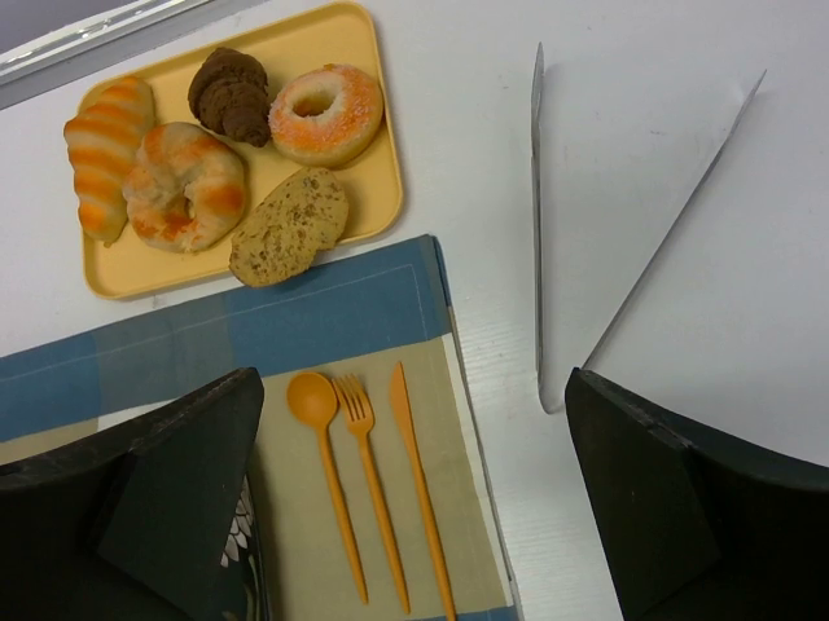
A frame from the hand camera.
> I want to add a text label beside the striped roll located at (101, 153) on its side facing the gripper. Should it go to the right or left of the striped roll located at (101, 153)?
Right.
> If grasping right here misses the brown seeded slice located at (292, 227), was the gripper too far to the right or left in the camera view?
Right.
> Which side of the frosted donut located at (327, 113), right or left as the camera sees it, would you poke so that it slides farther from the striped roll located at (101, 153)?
Left.
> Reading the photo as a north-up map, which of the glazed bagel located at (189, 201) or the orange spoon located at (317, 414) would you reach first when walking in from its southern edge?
The orange spoon.
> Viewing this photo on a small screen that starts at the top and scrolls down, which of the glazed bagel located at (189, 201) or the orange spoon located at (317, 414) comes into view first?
The glazed bagel.
